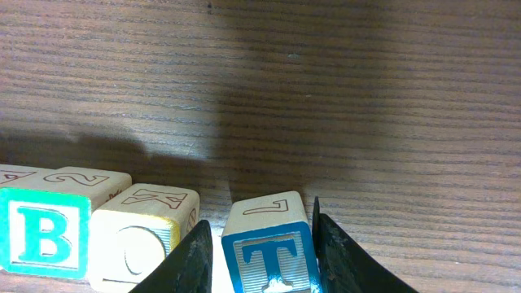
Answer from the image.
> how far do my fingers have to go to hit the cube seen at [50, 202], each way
Left by 67 millimeters, up by 19 millimeters, back by 3 millimeters.
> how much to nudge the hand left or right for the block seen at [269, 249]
Right by 4 millimeters.
